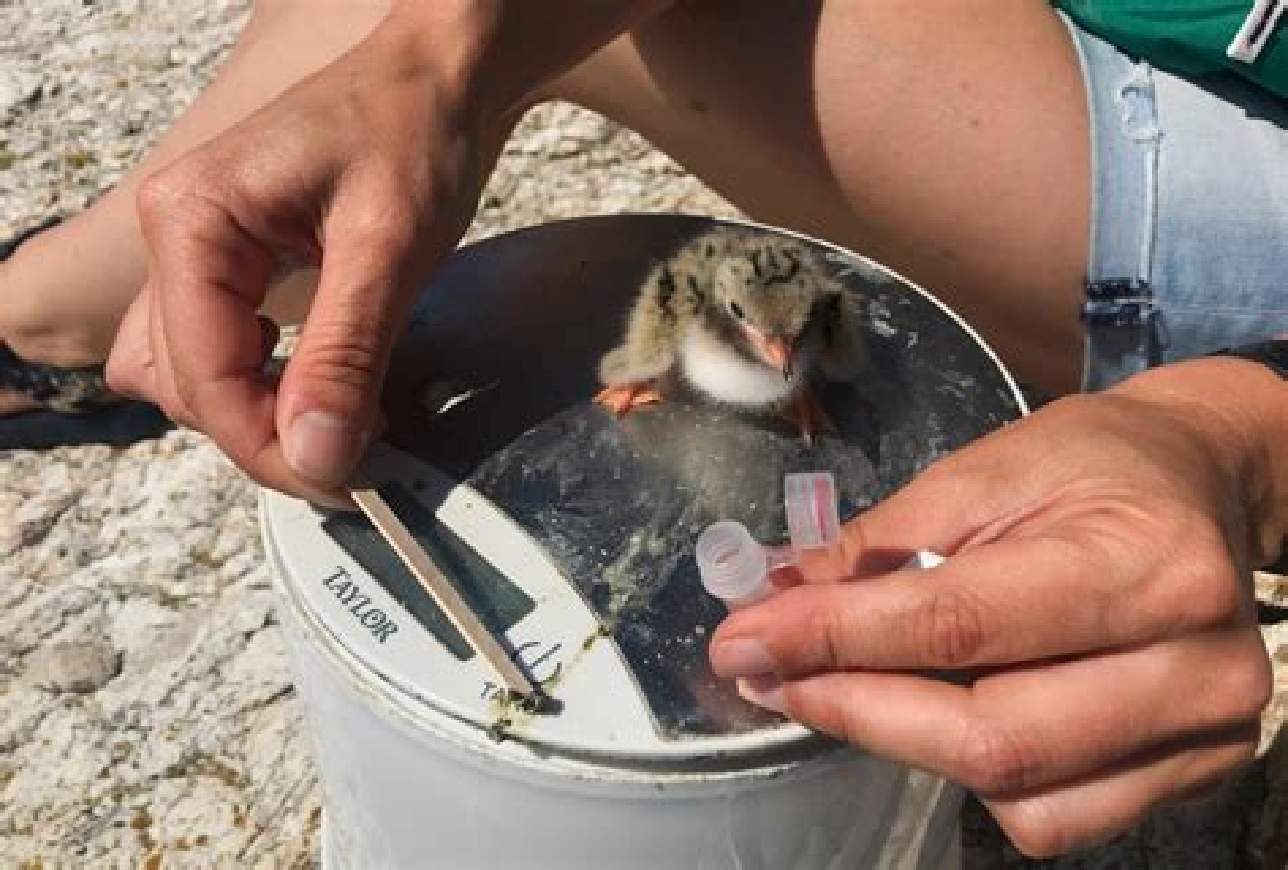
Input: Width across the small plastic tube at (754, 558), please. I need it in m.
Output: Roughly 0.014 m.
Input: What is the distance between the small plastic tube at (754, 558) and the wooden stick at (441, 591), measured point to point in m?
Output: Around 0.070 m.
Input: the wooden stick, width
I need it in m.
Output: 0.005 m wide.
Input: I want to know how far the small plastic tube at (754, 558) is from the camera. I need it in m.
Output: The depth is 0.488 m.
